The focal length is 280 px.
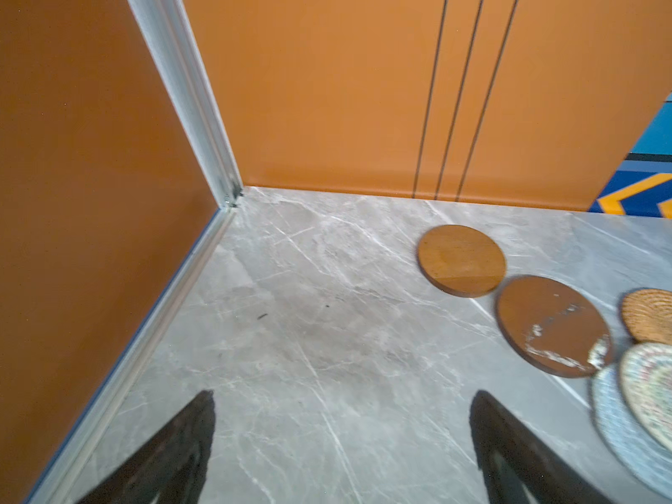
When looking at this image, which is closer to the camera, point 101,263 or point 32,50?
point 32,50

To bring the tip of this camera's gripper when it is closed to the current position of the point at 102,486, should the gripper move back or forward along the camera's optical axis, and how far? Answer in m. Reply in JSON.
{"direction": "back", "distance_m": 0.031}

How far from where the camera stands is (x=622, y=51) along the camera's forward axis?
0.304 m

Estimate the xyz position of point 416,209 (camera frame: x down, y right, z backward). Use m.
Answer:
(-0.063, 0.129, -0.444)

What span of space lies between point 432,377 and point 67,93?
43.3 cm

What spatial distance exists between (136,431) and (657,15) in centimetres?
64.9

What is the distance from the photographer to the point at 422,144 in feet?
1.388

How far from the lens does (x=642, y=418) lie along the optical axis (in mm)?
240

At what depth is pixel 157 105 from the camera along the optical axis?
37.3cm

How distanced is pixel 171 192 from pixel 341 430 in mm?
355

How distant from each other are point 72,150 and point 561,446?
512 mm

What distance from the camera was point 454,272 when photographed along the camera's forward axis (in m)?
0.348

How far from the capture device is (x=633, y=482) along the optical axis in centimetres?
22.4

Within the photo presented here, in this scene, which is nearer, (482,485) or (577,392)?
(482,485)

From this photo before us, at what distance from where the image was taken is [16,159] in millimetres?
234

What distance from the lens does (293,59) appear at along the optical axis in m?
0.377

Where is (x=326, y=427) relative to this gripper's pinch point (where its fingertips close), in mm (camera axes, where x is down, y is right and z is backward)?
(102, -10, -168)

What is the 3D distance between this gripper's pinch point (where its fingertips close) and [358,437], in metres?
0.194

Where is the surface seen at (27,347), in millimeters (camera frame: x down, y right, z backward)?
(75, -257, -245)

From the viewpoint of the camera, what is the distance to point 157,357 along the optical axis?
0.319m

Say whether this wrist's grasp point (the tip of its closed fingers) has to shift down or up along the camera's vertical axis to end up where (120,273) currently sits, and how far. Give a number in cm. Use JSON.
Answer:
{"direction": "up", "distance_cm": 2.7}

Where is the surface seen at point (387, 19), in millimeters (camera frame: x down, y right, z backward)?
(-257, 61, -326)

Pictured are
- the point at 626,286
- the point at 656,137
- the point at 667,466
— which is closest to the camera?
the point at 667,466

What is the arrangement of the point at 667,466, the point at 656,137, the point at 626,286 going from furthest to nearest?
the point at 656,137 → the point at 626,286 → the point at 667,466

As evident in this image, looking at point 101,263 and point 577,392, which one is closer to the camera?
point 577,392

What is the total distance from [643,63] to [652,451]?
1.229 feet

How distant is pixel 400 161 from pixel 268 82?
0.224 meters
